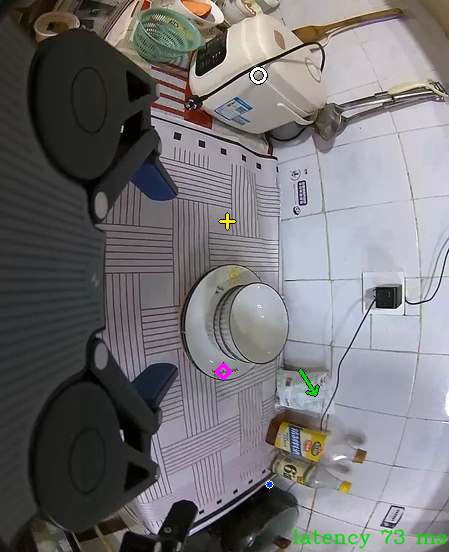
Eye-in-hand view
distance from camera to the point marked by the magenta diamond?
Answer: 437 millimetres
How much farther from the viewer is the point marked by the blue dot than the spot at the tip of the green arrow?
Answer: 135 millimetres
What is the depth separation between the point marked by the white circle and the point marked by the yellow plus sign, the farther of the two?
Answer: 182 millimetres
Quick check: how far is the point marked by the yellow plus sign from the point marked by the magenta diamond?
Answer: 283 millimetres
